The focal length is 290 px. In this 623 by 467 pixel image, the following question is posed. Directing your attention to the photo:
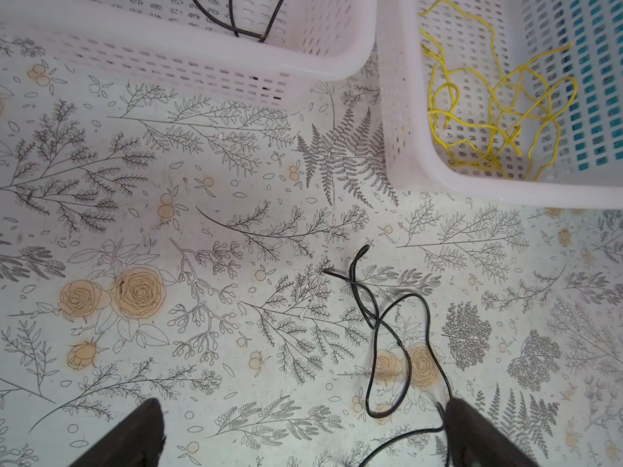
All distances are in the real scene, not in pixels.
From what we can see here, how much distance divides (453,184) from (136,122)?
0.257 meters

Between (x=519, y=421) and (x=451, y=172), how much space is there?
10.63 inches

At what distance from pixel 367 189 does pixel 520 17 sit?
298 millimetres

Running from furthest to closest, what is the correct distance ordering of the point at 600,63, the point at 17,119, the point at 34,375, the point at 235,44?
the point at 600,63
the point at 17,119
the point at 34,375
the point at 235,44

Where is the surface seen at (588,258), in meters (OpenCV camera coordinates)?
(0.337, 0.029, 0.358)

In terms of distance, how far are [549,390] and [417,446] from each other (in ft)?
0.550

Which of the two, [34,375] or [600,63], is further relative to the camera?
[600,63]

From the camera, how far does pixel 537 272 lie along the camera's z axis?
1.095ft

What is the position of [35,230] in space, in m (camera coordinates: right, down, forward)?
(-0.210, -0.002, 0.218)

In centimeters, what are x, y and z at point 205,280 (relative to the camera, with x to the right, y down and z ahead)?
(-8.9, 3.7, 24.2)

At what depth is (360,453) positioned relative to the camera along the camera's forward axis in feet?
0.816

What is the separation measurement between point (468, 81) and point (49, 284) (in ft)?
1.471

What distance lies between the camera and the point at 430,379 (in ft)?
0.910

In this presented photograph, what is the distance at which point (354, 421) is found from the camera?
0.252 m

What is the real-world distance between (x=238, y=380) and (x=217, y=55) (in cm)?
21.8

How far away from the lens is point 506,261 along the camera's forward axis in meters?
0.325

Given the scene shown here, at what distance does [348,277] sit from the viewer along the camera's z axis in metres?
0.275

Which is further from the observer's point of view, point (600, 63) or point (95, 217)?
point (600, 63)

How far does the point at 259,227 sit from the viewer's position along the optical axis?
0.859 feet

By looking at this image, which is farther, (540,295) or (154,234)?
(540,295)

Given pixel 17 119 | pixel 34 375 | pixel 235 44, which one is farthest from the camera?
pixel 17 119

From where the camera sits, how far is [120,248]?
230 millimetres

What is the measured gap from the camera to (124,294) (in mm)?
225
